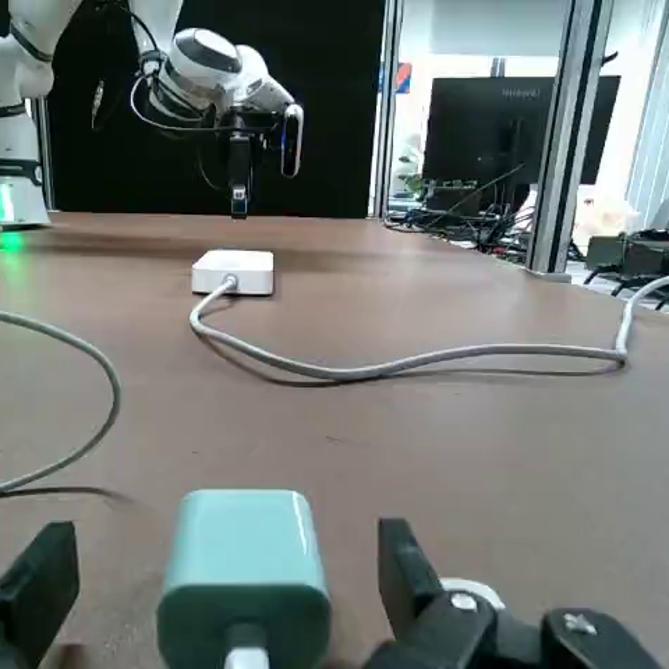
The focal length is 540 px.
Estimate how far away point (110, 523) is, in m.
0.19
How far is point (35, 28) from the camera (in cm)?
102.8
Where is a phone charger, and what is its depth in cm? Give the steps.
Pixel: (236, 558)
Opposite edges: (165, 579), (325, 579)
Size in the image = 325 − 165 = 160 px
True size ≈ 4.0 cm
Depth = focal length × true size / size in the image = 540 × 4.0 / 160 = 13.5 cm
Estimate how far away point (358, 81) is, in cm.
177.0
